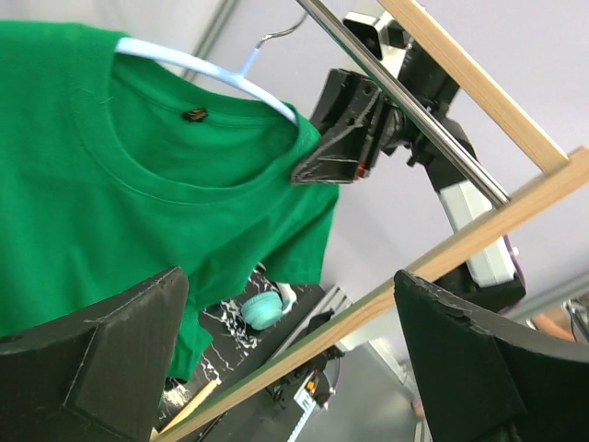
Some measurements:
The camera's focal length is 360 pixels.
Operator: Say the depth of the shirt at (138, 184).
Robot: about 28.4 centimetres
Operator: Lateral shift needed to align the end effector with the shirt at (138, 184)?
Robot: left 12.4 centimetres
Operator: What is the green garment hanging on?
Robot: a light blue hanger
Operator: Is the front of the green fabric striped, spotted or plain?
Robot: plain
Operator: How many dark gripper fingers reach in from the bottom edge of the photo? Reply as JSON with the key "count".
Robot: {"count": 2}
